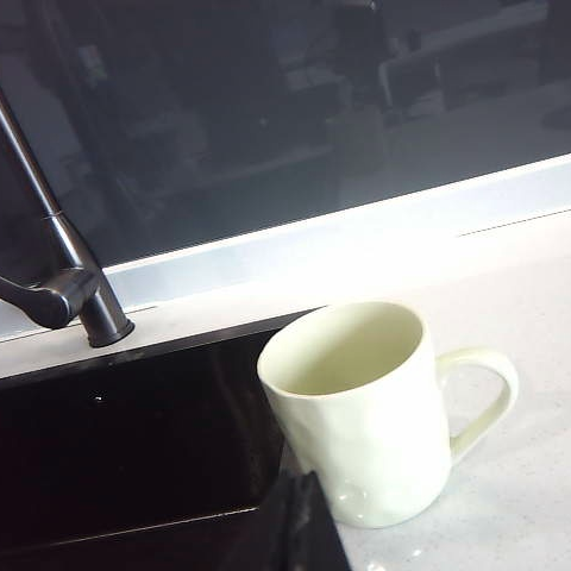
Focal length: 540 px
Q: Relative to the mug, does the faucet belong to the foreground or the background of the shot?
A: the background
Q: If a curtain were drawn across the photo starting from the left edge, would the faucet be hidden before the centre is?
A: yes
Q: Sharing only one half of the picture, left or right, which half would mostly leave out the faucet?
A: right
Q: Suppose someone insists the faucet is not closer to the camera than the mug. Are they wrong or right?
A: right
